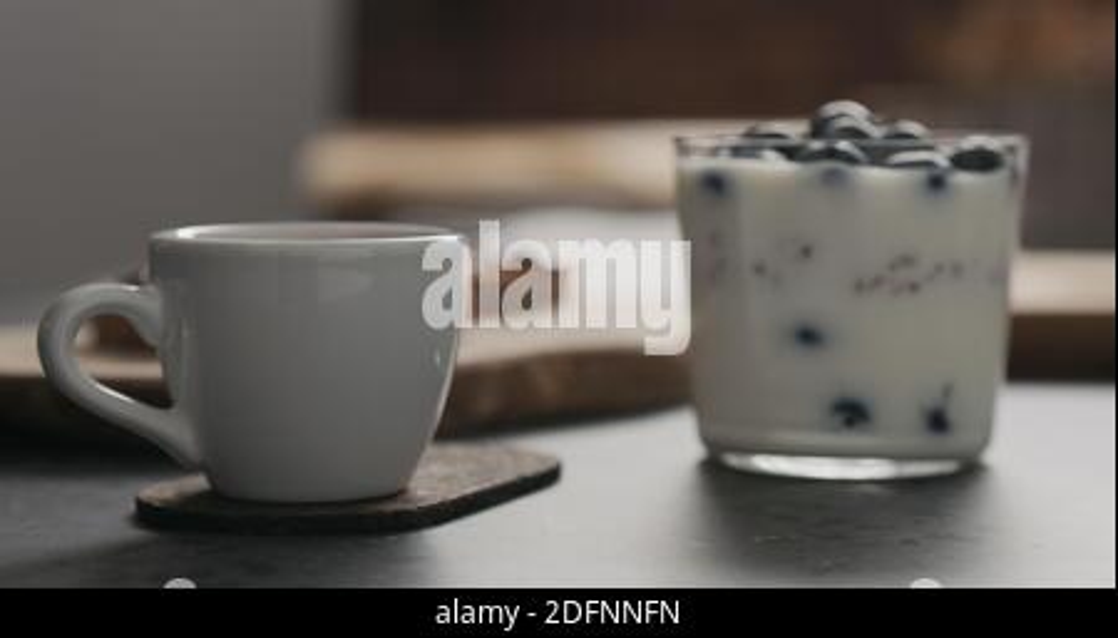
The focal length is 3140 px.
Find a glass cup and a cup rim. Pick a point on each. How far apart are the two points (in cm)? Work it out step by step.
Glass cup: pixel (845, 306), depth ≈ 71.4 cm
Cup rim: pixel (301, 234), depth ≈ 69.1 cm
Offset in the image plane ≈ 12.3 cm
Depth offset = 71.4 − 69.1 = 2.3 cm
Straight-line distance = √(offset in the image plane² + depth offset²) = √(12.3² + 2.3²) = 12.5 cm
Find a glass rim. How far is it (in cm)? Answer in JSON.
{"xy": [858, 142], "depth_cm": 71.0}
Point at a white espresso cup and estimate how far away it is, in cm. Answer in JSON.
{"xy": [279, 353], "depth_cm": 64.4}
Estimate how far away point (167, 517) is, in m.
0.647
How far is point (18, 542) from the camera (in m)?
0.630
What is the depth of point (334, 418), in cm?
65.0
